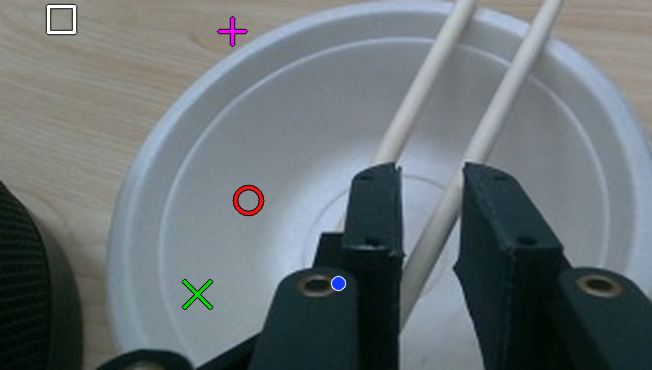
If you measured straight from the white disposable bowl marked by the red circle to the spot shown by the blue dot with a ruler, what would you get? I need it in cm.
The 3D distance between the white disposable bowl marked by the red circle and the spot shown by the blue dot comes to 10.6 cm.
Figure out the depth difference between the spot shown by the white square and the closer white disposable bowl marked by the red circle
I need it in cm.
Measured from the camera, the spot shown by the white square sits behind the white disposable bowl marked by the red circle by 12.6 cm.
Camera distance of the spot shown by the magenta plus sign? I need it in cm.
Seen from the camera, the spot shown by the magenta plus sign lies at a depth of 25.4 cm.
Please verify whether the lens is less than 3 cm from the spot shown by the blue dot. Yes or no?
No.
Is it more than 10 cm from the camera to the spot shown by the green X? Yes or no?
Yes.
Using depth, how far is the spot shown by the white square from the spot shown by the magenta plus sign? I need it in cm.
In the real scene, the spot shown by the white square and the spot shown by the magenta plus sign are separated by 11.2 cm, point to point.
